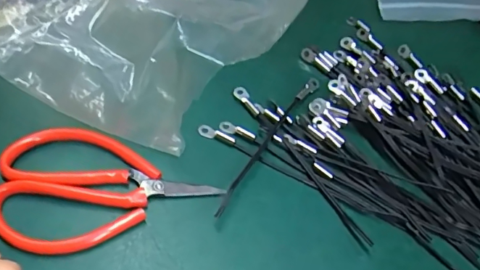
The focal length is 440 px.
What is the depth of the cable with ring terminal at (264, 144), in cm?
26.7
